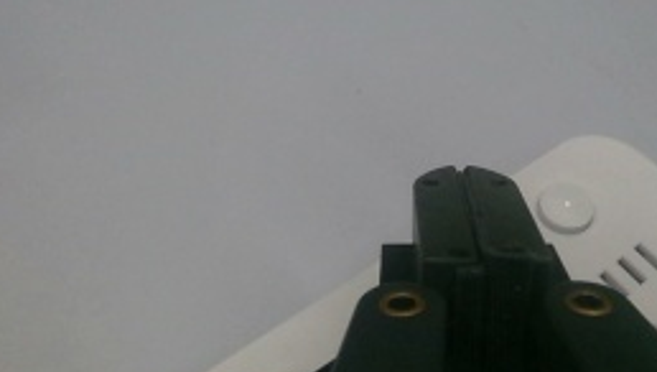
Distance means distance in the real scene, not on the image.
How far would I have to move to get from the spot at pixel (85, 235) to the spot at pixel (166, 319) in a straight line?
=> 1.7 in
what is distance of the spot at pixel (395, 192) to the camera
=> 7.4 in
Report the depth value at the spot at pixel (429, 3).
=> 9.7 in
please estimate depth for the spot at pixel (490, 294)
=> 2.9 in
